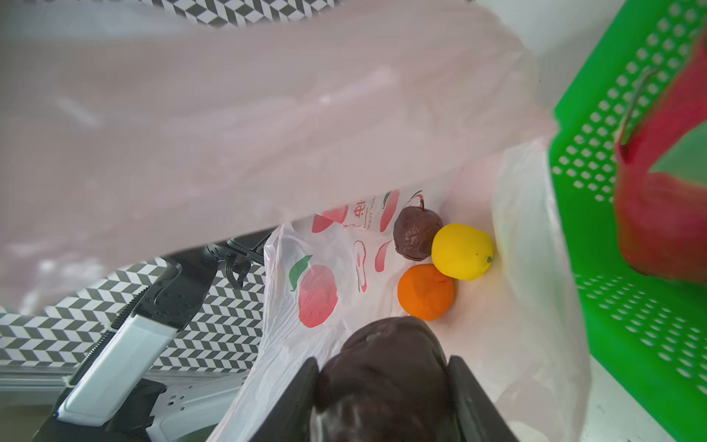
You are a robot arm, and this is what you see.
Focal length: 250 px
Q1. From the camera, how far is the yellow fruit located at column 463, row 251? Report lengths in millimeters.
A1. 276 mm

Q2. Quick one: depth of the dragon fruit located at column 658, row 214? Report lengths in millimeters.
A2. 127 mm

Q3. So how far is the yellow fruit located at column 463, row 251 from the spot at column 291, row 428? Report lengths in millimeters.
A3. 248 mm

